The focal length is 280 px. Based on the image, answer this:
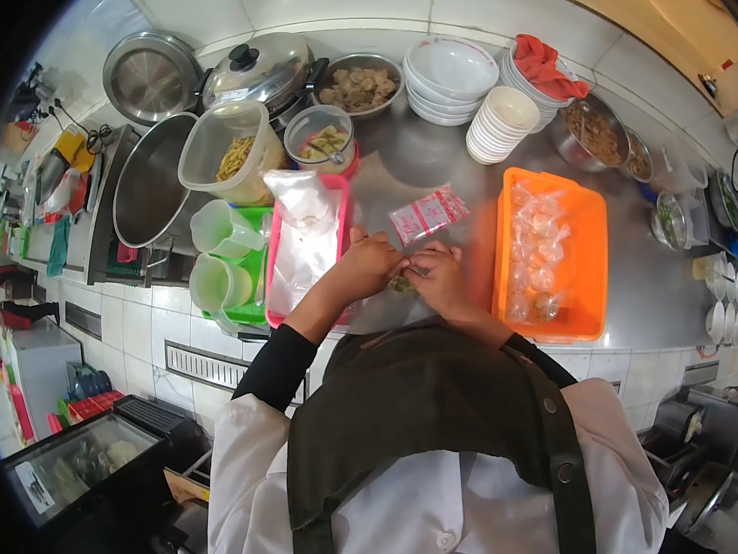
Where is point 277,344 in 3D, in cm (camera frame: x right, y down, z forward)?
(-11.9, 8.5, 34.6)

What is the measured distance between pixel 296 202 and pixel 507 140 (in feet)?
1.25

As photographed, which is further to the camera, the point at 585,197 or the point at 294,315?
the point at 585,197

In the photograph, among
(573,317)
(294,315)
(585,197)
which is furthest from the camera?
(573,317)

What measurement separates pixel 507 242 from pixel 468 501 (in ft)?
1.29

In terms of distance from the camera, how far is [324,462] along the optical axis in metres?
0.18

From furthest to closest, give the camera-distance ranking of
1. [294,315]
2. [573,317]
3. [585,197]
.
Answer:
[573,317], [585,197], [294,315]

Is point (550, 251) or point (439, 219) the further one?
point (439, 219)

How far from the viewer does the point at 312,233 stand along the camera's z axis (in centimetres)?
51.8

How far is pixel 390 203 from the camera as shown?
53.8 centimetres

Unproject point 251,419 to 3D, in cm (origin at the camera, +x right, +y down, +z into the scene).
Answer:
(-14.1, 16.0, 27.8)

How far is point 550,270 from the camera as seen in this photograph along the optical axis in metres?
0.43

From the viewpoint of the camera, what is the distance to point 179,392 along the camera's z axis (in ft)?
5.06

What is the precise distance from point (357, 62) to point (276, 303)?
1.865 feet

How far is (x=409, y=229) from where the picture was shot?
0.53m

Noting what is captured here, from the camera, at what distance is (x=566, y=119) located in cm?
45.1

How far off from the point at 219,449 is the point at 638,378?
2.51m

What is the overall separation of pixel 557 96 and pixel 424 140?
332mm

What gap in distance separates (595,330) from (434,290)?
1.143ft

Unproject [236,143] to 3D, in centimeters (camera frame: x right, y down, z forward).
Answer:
(-28.4, -27.7, 50.0)

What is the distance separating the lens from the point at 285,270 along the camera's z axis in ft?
1.73

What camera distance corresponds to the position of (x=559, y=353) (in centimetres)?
125.0

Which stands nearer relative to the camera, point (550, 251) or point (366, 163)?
point (550, 251)
